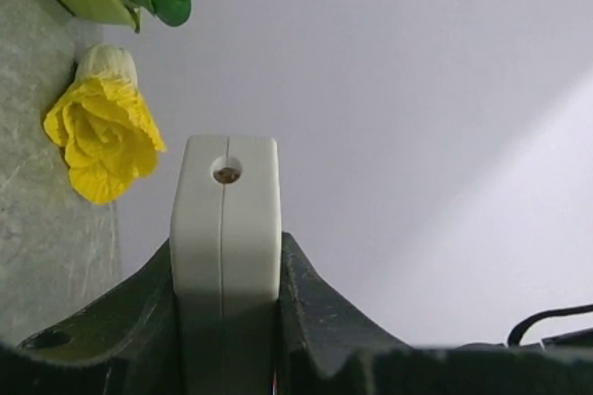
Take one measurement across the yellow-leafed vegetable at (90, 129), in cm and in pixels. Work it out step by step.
Physical size ≈ 10.4 cm
Opposite edges: (60, 145), (144, 102)
Apparent size = √((144 − 60)² + (145 − 102)²) = 94 px
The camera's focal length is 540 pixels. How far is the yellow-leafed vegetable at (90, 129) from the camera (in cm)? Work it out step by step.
Depth = focal length × physical size / apparent size = 540 × 10.4 / 94 = 59.7 cm
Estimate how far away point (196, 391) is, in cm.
10.8
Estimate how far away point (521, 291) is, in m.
0.883
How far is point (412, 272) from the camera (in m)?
0.874
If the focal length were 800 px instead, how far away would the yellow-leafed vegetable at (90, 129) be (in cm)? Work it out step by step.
Depth = focal length × physical size / apparent size = 800 × 10.4 / 94 = 88.5 cm
